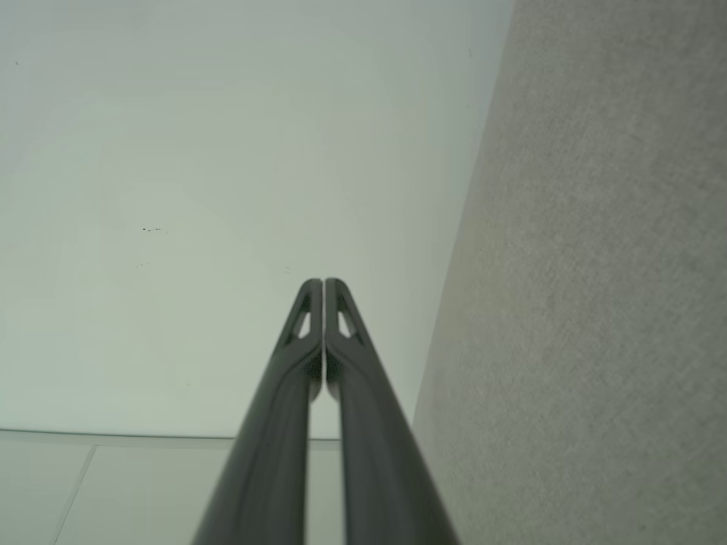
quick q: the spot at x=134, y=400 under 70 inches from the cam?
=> Yes
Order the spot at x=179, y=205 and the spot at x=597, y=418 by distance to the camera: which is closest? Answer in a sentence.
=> I'd say the spot at x=597, y=418.
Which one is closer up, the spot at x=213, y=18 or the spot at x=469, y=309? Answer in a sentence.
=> The spot at x=469, y=309 is closer to the camera.
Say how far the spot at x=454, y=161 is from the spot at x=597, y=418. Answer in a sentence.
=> I get 18.8 inches.
